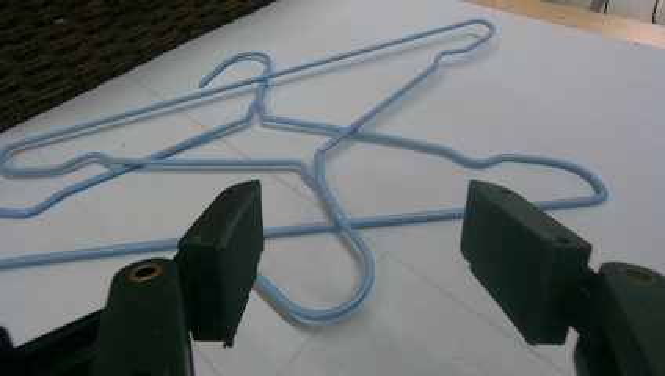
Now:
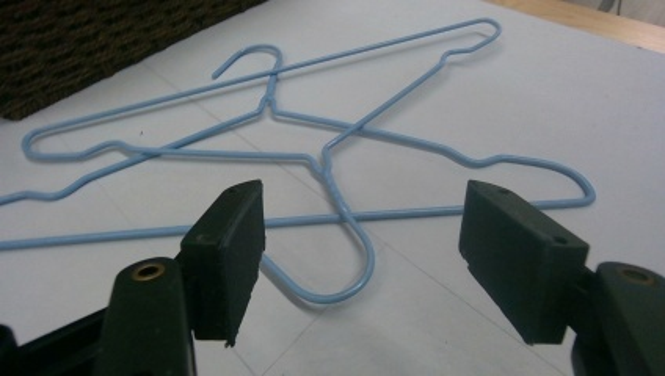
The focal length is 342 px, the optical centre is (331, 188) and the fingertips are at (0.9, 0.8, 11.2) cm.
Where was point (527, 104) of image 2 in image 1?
[527, 102]
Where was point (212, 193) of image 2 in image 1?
[200, 203]
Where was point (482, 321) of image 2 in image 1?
[494, 334]
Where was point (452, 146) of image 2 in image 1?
[452, 147]
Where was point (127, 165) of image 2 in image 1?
[107, 177]
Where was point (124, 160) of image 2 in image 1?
[104, 173]
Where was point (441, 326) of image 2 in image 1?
[450, 341]
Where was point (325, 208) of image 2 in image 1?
[319, 216]
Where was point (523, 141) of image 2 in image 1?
[526, 139]
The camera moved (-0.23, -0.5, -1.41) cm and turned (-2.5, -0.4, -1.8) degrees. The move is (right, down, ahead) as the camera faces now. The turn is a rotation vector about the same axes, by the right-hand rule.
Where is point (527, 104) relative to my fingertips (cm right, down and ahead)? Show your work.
Same point in image 1: (527, 102)
Lens distortion: small
Corrected for the turn = (527, 102) rotated by (2.5, 0.4, 1.8) degrees = (535, 92)
Parallax in y = 92 - 104 = -12 px
Pixels from centre = 92 - 188 = -96 px
Depth = (focal length × move down - pixels from centre × move ahead) / parallax = (342 × (-0.5) - (-96) × (-1.41)) / (-12) = (-171 - 135.36) / (-12) = -306.36 / (-12) = 25.5 cm
Right of the camera ≈ 14.8 cm
Down from the camera ≈ -6.4 cm
Offset = (right, down, depth) - fingertips = (14.8, -6.4, 25.5) - (0.9, 0.8, 11.2) = (13.9, -7.2, 14.3) cm
Between the fingers? no
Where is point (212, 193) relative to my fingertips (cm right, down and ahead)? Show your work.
Same point in image 1: (200, 203)
Lens distortion: small, but the shift is too small to rely on once the turn is undone
Estimated depth ≈ 21.8 cm
Right of the camera = (x - centre x) × depth / focal length = (212 - 331) × 21.8 / 342 = -7.6 cm
Down from the camera = (y - centre y) × depth / focal length = (193 - 188) × 21.8 / 342 = 0.3 cm
Offset = (right, down, depth) - fingertips = (-7.6, 0.3, 21.8) - (0.9, 0.8, 11.2) = (-8.5, -0.5, 10.6) cm
Between the fingers? no
